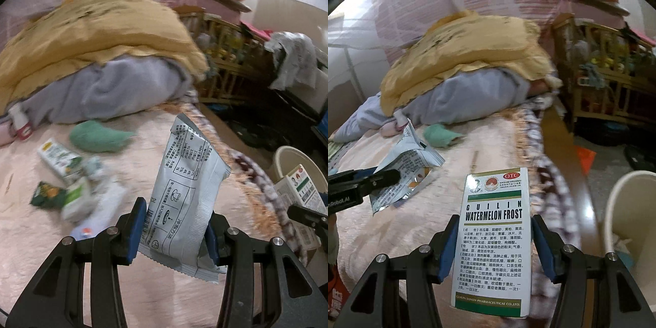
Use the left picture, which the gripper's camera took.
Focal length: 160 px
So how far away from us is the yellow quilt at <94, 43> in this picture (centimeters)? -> The camera is 24.2 cm from the yellow quilt at <94, 43>.
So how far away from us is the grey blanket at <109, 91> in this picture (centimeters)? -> The camera is 26.8 cm from the grey blanket at <109, 91>.
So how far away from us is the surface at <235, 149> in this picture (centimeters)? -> The camera is 32.6 cm from the surface at <235, 149>.
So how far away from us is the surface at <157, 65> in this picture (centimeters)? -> The camera is 30.0 cm from the surface at <157, 65>.
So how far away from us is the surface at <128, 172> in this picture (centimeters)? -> The camera is 26.6 cm from the surface at <128, 172>.
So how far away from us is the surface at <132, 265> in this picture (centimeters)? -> The camera is 16.2 cm from the surface at <132, 265>.
